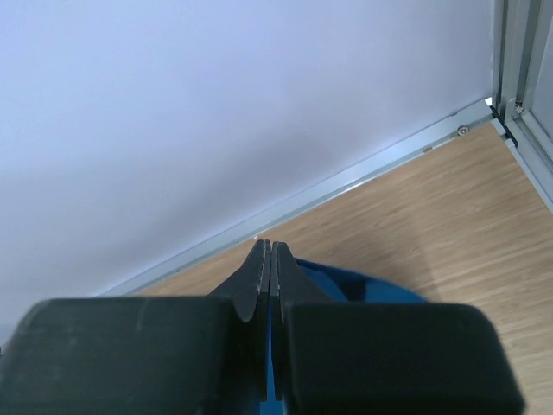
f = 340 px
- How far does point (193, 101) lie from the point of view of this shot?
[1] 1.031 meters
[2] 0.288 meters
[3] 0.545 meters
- [2]
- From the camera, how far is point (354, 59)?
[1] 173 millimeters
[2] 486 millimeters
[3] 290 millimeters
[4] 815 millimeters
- [3]
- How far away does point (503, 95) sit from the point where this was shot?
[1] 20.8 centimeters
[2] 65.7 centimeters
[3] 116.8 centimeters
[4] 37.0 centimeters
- [4]
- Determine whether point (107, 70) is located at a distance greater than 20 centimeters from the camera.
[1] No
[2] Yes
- [2]
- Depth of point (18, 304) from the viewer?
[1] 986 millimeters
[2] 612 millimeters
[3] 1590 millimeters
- [2]
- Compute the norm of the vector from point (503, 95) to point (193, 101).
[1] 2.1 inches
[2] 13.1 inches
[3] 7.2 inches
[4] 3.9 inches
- [2]
